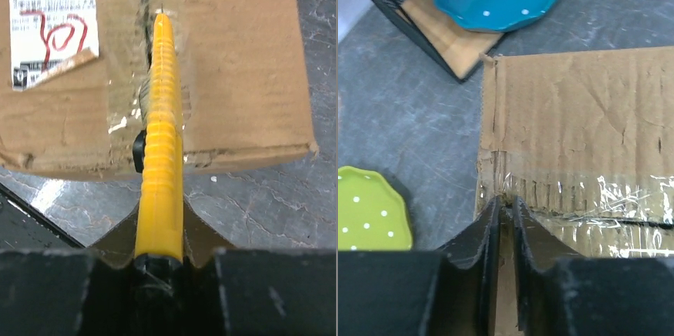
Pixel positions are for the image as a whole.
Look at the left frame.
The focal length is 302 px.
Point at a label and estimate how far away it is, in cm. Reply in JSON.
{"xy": [54, 19], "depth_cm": 17.7}
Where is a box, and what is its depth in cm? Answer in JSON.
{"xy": [245, 66], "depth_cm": 17.8}
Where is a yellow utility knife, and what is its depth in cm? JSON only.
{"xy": [161, 120], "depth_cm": 8.8}
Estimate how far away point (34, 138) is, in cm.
16.6
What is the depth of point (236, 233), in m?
0.352
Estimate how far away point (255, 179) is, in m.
0.359
